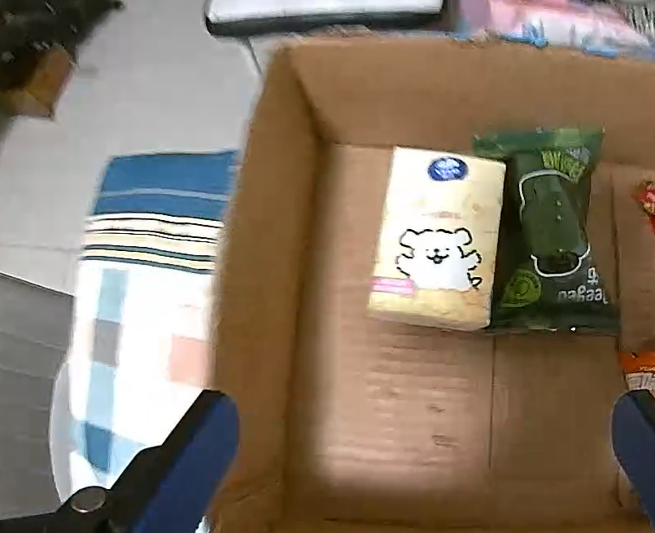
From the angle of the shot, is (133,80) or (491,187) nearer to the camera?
(491,187)

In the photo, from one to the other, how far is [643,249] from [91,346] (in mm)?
389

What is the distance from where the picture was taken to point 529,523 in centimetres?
25.0

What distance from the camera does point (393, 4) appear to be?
0.74 meters

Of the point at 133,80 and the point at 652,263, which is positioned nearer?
the point at 652,263

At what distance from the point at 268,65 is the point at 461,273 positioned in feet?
0.47

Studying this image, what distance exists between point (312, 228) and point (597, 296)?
18.0 cm

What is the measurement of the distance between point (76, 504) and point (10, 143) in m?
1.76

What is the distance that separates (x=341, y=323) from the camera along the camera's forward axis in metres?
0.30

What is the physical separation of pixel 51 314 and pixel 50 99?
108.3 centimetres

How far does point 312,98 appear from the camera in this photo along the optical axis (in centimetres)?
28.4

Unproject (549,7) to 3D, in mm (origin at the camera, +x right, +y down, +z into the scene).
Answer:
(401, -493, 785)

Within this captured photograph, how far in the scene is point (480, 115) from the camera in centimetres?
27.4

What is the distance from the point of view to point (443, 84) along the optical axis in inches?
10.03

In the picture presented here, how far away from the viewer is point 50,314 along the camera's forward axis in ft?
2.08

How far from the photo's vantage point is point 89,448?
31.2cm

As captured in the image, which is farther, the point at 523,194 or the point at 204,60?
the point at 204,60

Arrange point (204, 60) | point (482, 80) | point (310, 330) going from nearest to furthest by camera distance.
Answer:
point (482, 80)
point (310, 330)
point (204, 60)

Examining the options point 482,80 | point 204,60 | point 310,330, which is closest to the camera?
point 482,80

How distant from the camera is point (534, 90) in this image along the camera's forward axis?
24.5cm

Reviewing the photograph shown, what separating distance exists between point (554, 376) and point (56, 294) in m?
0.64

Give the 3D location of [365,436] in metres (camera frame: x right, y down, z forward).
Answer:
(0.020, 0.099, 0.281)

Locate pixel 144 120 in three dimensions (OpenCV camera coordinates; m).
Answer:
(-0.534, -0.402, 1.316)
